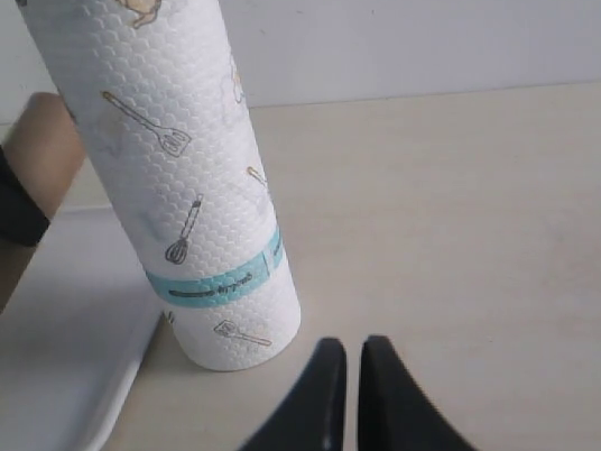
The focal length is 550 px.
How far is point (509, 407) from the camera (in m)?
0.304
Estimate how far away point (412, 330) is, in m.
0.358
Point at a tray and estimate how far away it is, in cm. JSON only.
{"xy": [79, 320], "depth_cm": 39.4}
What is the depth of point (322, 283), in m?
0.404
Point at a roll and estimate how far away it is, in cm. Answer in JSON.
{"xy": [138, 56], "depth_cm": 22.6}
